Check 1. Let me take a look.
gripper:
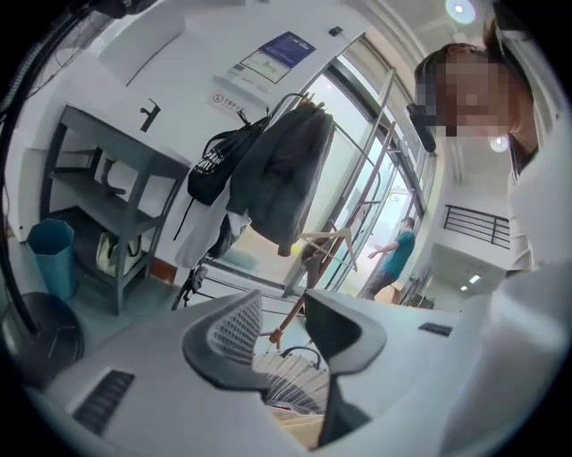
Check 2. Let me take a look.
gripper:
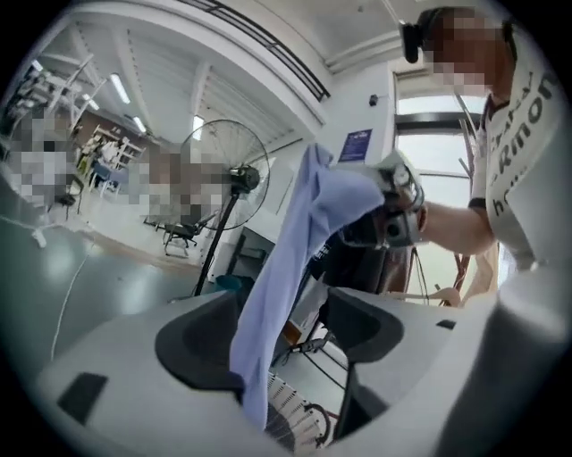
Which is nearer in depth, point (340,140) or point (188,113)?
point (340,140)
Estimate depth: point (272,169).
161.4 cm
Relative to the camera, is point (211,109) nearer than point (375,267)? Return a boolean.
false
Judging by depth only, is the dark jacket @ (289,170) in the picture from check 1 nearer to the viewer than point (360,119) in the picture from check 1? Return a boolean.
true
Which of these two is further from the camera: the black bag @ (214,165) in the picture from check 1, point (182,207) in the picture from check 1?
point (182,207) in the picture from check 1
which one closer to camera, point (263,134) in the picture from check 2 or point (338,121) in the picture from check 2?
point (338,121) in the picture from check 2
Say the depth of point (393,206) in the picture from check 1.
182.9 cm
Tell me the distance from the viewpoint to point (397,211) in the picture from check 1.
192.7 cm
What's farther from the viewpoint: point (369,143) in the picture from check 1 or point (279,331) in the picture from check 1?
point (369,143) in the picture from check 1
